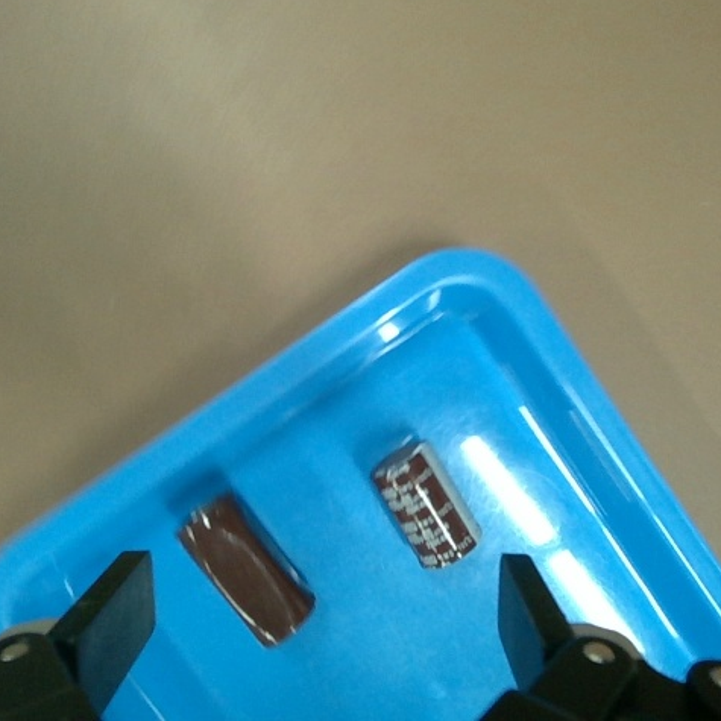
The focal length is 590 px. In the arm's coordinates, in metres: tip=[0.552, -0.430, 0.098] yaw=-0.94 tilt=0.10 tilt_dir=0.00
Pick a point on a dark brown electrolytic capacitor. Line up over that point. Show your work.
Dark brown electrolytic capacitor: at (239, 554)
Going straight down, the gripper lands at: (327, 501)
Gap right in the picture ≈ -0.036 m
Gap up in the picture ≈ -0.013 m
Picture right, in the arm's axes = (cos(yaw), sin(yaw)) = (cos(-0.94), sin(-0.94)) = (0.590, -0.808)
Picture up, in the arm's axes = (-sin(yaw), cos(yaw)) = (0.808, 0.590)
Move = gap right × picture right + gap up × picture up = -0.036 × (0.590, -0.808) + (-0.013) × (0.808, 0.590) = (-0.032, 0.021) m
New position = tip + move = (0.552, -0.430) + (-0.032, 0.021) = (0.520, -0.409) m
Length of the move = √((-0.032)² + 0.021²) = 0.038 m
Lined up to begin with (within 0.02 m)? 0.038 ≥ 0.02, so no
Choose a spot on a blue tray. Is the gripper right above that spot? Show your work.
Blue tray: at (454, 357)
Going straight down, the gripper lands at: (327, 501)
Gap right in the picture ≈ 0.058 m
Gap up in the picture ≈ 0.063 m
Picture right, in the arm's axes = (cos(yaw), sin(yaw)) = (cos(-0.94), sin(-0.94)) = (0.590, -0.808)
Picture up, in the arm's axes = (-sin(yaw), cos(yaw)) = (0.808, 0.590)
Move = gap right × picture right + gap up × picture up = 0.058 × (0.590, -0.808) + 0.063 × (0.808, 0.590) = (0.085, -0.010) m
New position = tip + move = (0.552, -0.430) + (0.085, -0.010) = (0.637, -0.440) m
Length of the move = √(0.085² + (-0.010)²) = 0.086 m
Lined up (within 0.02 m)? 0.086 ≥ 0.02, so no
